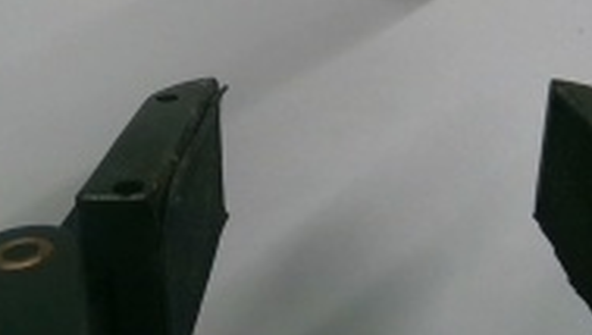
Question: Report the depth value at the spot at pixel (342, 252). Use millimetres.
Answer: about 133 mm

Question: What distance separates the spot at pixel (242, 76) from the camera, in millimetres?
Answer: about 146 mm

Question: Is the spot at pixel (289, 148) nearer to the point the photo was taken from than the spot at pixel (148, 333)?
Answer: no

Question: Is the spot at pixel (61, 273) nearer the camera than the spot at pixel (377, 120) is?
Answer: yes

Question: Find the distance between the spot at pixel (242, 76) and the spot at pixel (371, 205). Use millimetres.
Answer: about 39 mm

